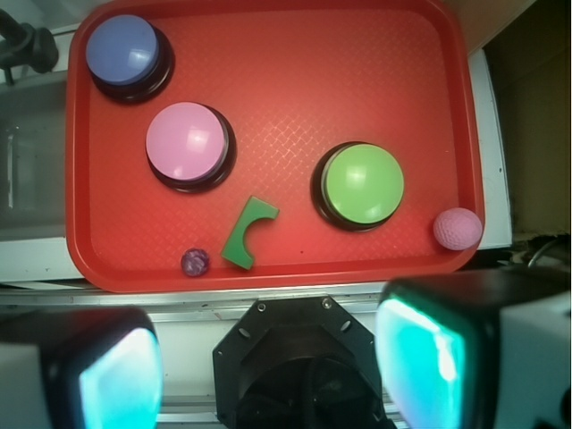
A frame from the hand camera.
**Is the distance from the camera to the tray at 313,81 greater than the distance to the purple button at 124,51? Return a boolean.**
True

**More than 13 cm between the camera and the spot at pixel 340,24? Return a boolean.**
True

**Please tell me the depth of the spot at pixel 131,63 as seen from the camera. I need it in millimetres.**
263 mm.

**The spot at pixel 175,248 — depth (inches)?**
11.4 in.

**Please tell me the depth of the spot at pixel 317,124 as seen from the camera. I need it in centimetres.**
30.0 cm.

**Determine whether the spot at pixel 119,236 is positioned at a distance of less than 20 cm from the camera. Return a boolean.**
False

